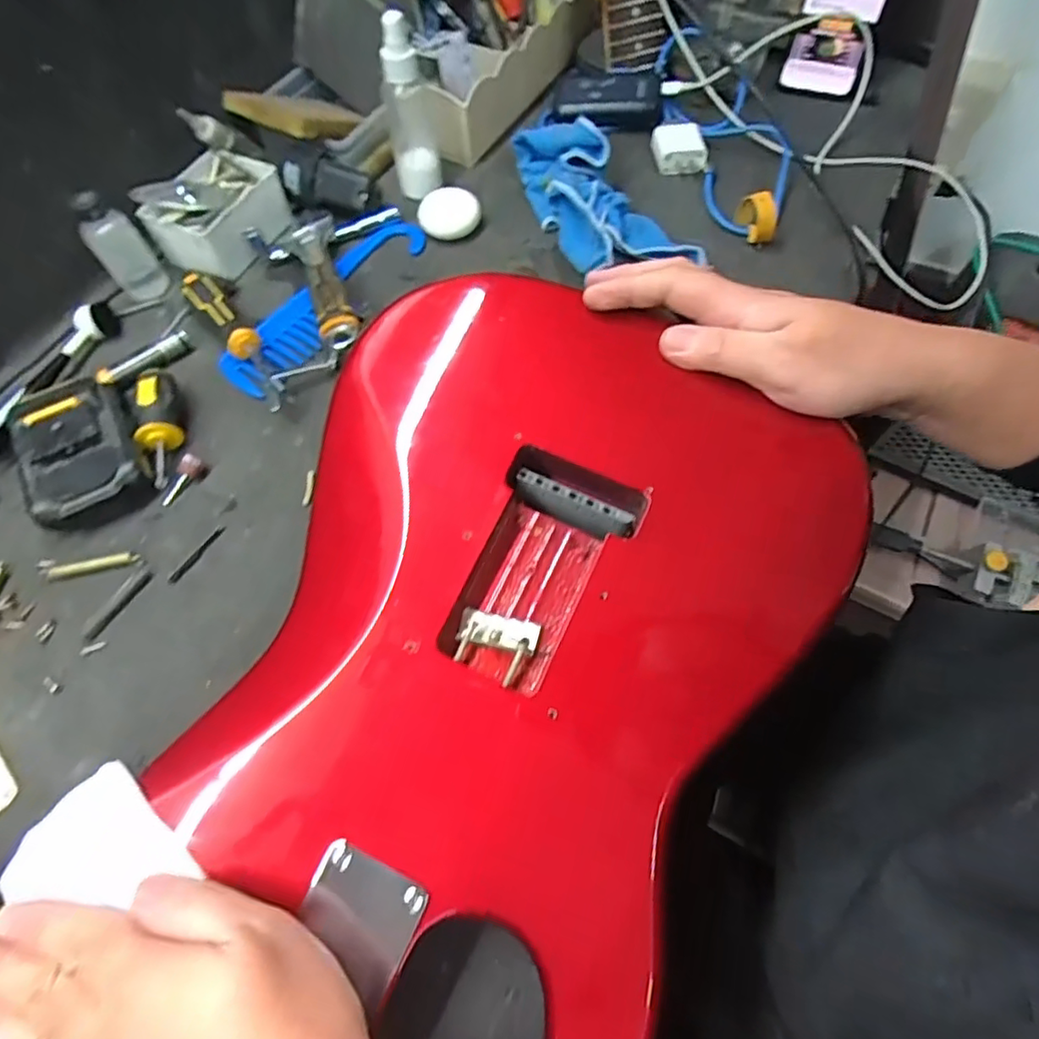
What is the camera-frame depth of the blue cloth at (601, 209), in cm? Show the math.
Edge pixels: (513, 135), (704, 262)
True size across the line of sight ≈ 20.2 cm
Apparent size = √((704 − 513)² + (262 − 135)²) = 229 px
Focal length ≈ 590 px
Depth = focal length × true size ÷ apparent size = 590 × 20.2 ÷ 229 = 52.0 cm
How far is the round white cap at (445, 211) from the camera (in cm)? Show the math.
Edge pixels: (416, 214), (482, 214)
True size across the line of sight ≈ 6.0 cm
Apparent size = 482 − 416 = 66 px
Depth = focal length × true size ÷ apparent size = 590 × 6.0 ÷ 66 = 53.6 cm
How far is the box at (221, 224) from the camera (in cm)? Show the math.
Edge pixels: (154, 242), (278, 176)
True size across the line of sight ≈ 12.5 cm
Apparent size = √((278 − 154)² + (242 − 176)²) = 140 px
Depth = focal length × true size ÷ apparent size = 590 × 12.5 ÷ 140 = 52.7 cm
